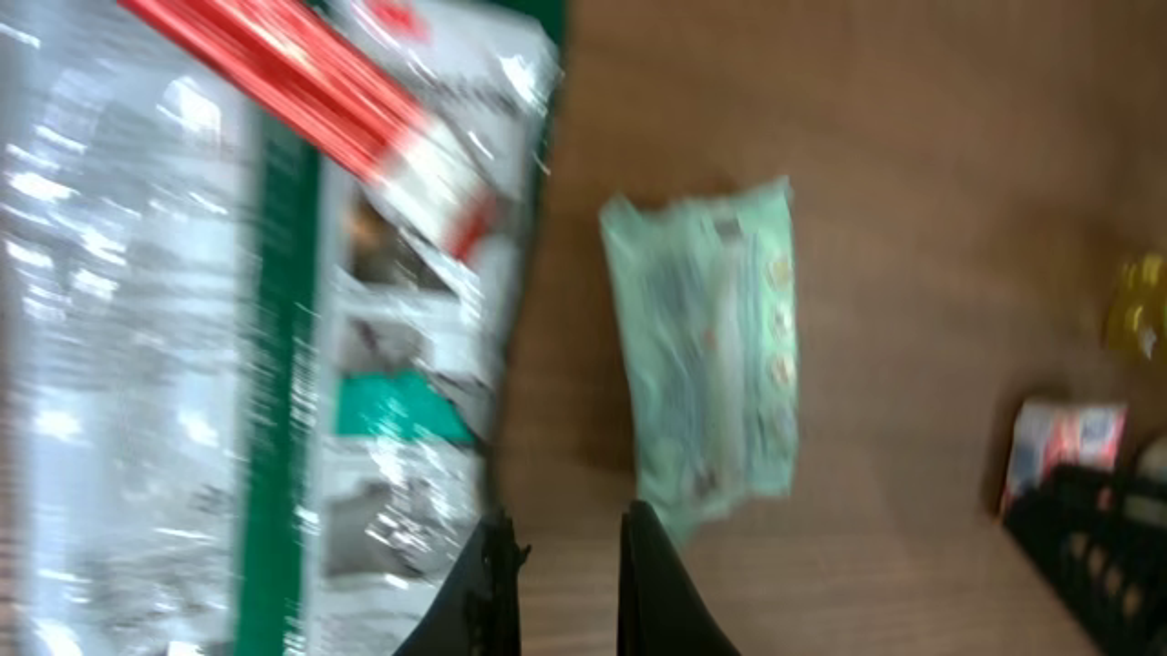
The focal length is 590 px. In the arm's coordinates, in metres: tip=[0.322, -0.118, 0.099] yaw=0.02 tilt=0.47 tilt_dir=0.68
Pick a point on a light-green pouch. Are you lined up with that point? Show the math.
Light-green pouch: pixel (702, 254)
Where the gripper would land: (464, 383)
Error right in the image ≈ 0.078 m
Error up in the image ≈ 0.040 m
Image right, in the arm's axes = (cos(yaw), sin(yaw)) = (cos(0.02), sin(0.02)) = (1.000, 0.020)
Image up, in the arm's axes = (-sin(yaw), cos(yaw)) = (-0.020, 1.000)
Move = error right × image right + error up × image up = 0.078 × (1.000, 0.020) + 0.040 × (-0.020, 1.000) = (0.077, 0.042) m
New position = tip + move = (0.322, -0.118) + (0.077, 0.042) = (0.399, -0.076) m
Length of the move = √(0.077² + 0.042²) = 0.088 m
Lined up (within 0.02 m)? 0.088 ≥ 0.02, so no
